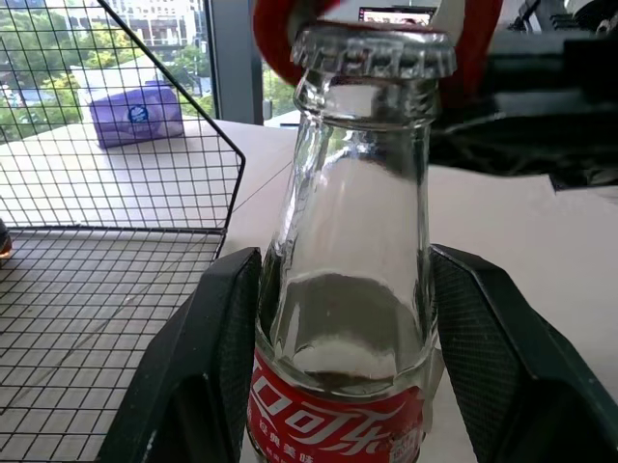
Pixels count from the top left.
pixel (x=264, y=325) distance to camera = 3.6 inches
metal cap in view = 1
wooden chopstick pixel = not found
